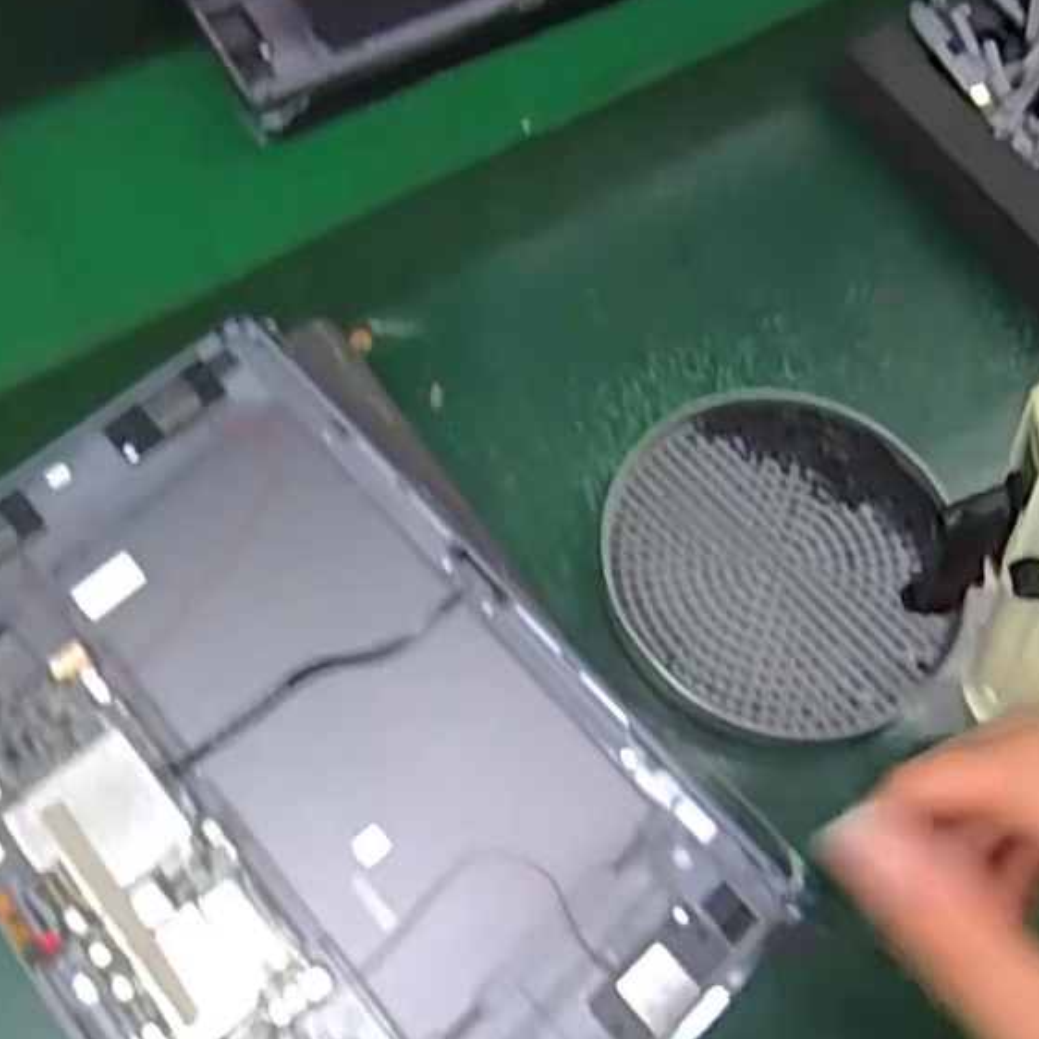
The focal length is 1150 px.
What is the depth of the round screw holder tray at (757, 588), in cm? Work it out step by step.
Endpoints: (612, 615), (959, 618)
True size: about 11.3 cm
Size in the image = sqrt((959 - 612)^2 + (618 - 615)^2) = 347 px
Depth = focal length * true size / size in the image = 1150 * 11.3 / 347 = 37.4 cm
